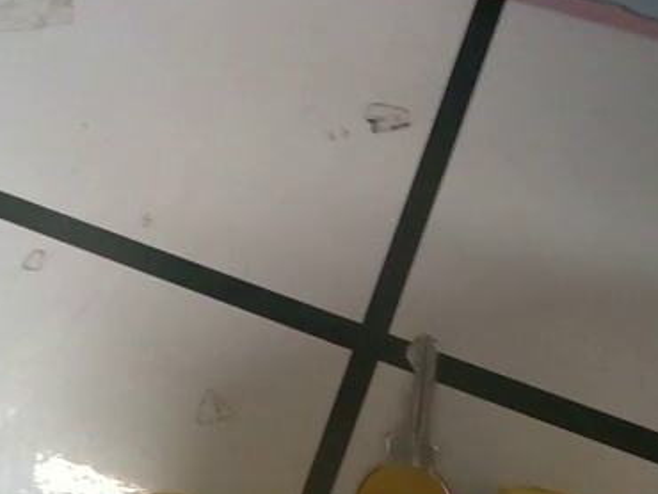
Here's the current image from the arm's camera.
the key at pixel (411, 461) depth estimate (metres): 0.096
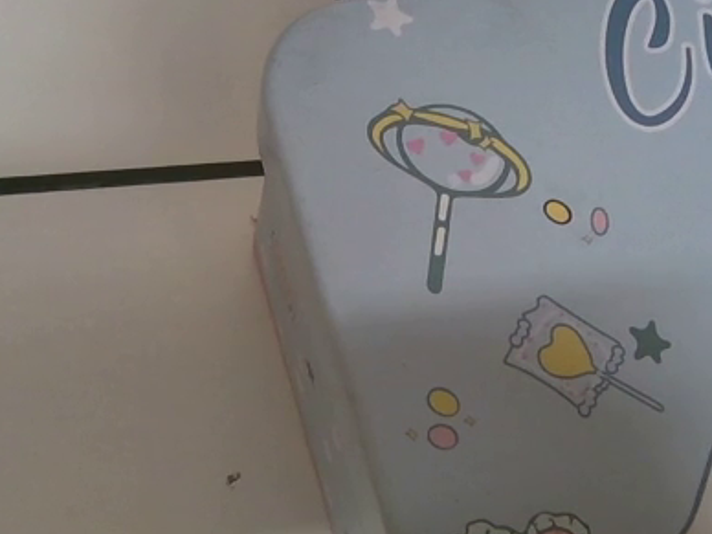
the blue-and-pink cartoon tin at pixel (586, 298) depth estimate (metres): 0.089
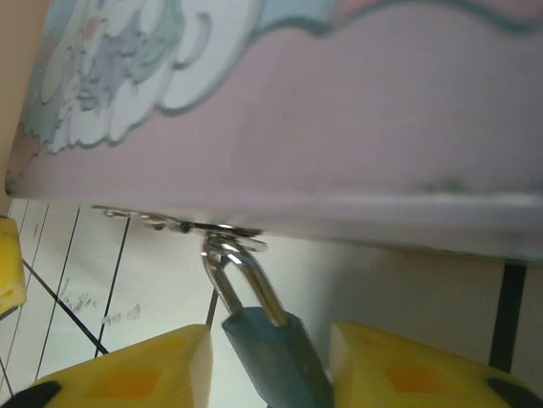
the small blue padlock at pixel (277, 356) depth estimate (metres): 0.082
